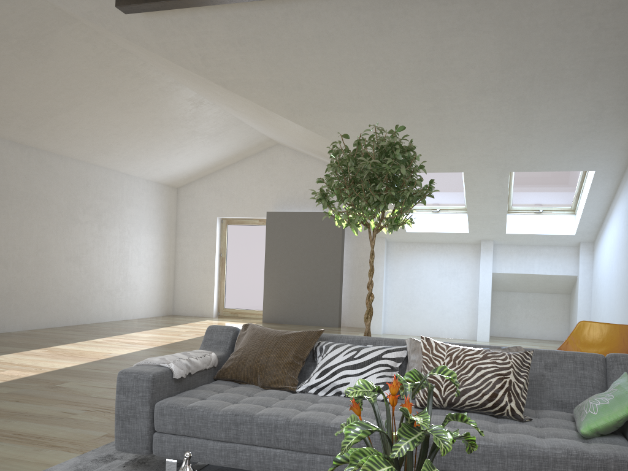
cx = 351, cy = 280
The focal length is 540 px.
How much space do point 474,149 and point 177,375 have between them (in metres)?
5.24

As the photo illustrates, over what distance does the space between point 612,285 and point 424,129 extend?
3.28 meters

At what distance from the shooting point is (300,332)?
10.2ft

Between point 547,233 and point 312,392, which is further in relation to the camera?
point 547,233

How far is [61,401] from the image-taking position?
4.10m

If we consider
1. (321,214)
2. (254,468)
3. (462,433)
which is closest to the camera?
(462,433)

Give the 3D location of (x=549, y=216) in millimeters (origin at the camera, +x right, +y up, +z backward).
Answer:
(3166, 1030, -8697)

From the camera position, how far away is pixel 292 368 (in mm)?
2973

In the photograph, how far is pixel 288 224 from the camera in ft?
35.7

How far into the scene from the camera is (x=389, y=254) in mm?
9785

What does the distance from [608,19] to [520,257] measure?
190 inches

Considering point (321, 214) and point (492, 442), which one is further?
point (321, 214)

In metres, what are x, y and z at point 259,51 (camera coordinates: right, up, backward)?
(-0.97, 2.42, -5.75)

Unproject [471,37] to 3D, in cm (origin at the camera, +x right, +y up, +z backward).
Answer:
(114, 232, -518)

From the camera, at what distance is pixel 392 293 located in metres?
9.77

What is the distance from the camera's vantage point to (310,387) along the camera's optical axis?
2.84 meters

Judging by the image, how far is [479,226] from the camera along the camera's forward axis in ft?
28.8

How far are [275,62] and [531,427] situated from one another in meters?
4.87

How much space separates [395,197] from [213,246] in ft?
29.5

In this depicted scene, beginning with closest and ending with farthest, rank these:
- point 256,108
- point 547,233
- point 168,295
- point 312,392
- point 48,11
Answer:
point 312,392 → point 48,11 → point 256,108 → point 547,233 → point 168,295

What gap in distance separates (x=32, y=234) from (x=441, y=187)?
20.7 ft

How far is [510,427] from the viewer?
235 centimetres

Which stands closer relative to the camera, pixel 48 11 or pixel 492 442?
pixel 492 442
